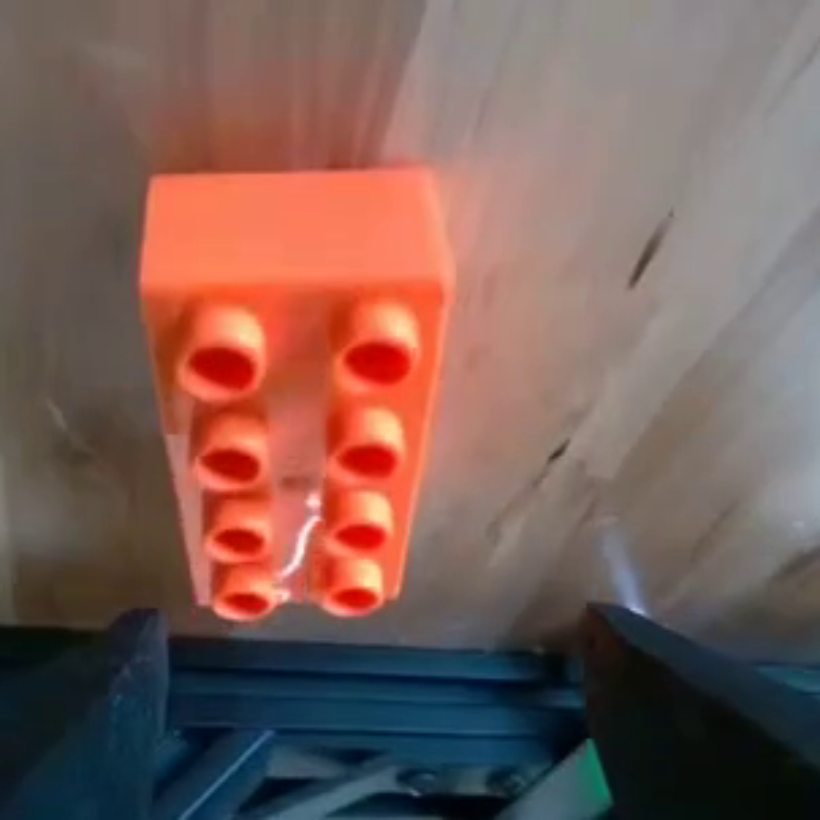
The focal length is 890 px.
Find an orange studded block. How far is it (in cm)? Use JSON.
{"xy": [297, 259], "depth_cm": 9.0}
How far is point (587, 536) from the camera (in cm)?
16.9
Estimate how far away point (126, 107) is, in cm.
9.5
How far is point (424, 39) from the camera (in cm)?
9.1
